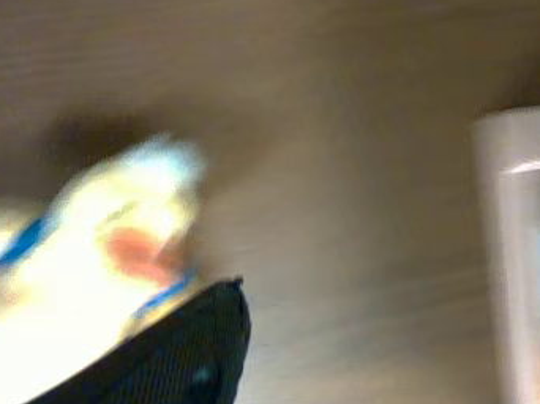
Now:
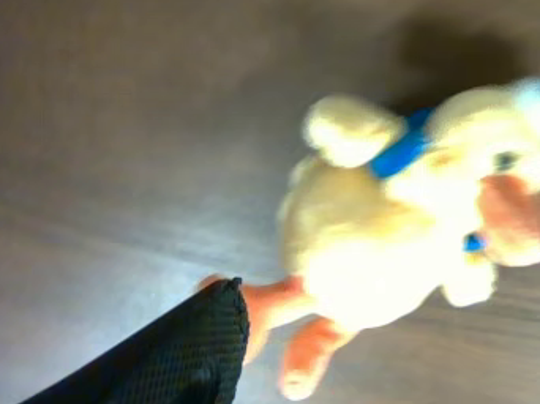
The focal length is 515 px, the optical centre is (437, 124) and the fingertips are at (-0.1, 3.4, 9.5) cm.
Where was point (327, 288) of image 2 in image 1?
out of view
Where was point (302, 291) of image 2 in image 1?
out of view
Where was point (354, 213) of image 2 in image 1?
out of view
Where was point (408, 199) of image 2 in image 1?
[38, 278]
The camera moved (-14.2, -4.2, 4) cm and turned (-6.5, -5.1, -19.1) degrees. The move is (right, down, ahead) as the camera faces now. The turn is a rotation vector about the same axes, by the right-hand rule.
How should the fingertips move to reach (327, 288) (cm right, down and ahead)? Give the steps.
In image 1: out of view, so can't triangulate
Depth by eye ≈ 18.7 cm
Right of the camera = (x - centre x) * depth / focal length = (327 - 437) * 18.7 / 515 = -4.0 cm
Down from the camera = (y - centre y) * depth / focal length = (288 - 124) * 18.7 / 515 = 6.0 cm
Offset = (right, down, depth) - fingertips = (-4.0, 6.0, 18.7) - (-0.1, 3.4, 9.5) = (-3.9, 2.6, 9.2) cm
Between the fingers? no
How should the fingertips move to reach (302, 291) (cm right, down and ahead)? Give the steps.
In image 1: out of view, so can't triangulate
Depth by eye ≈ 18.9 cm
Right of the camera = (x - centre x) * depth / focal length = (302 - 437) * 18.9 / 515 = -5.0 cm
Down from the camera = (y - centre y) * depth / focal length = (291 - 124) * 18.9 / 515 = 6.1 cm
Offset = (right, down, depth) - fingertips = (-5.0, 6.1, 18.9) - (-0.1, 3.4, 9.5) = (-4.9, 2.7, 9.4) cm
Between the fingers? no
